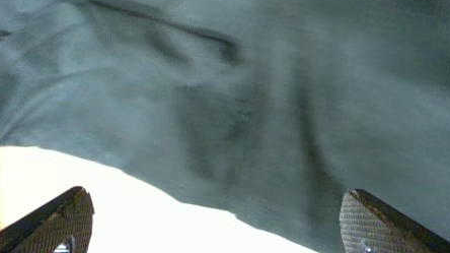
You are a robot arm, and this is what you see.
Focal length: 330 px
How far is the black garment @ (x=274, y=54) from the tool's pointing line, up or down, in the wrist camera image?

up by 0.018 meters

Looking down from my wrist, is the black garment @ (x=274, y=54) off to my left?
(1) Yes
(2) No

(2) No

What forward distance along the gripper's pointing direction separates the fingertips from the black garment @ (x=274, y=54)?
(1) 0.017 meters
(2) 0.081 meters
(3) 0.037 meters

(2) 0.081 meters

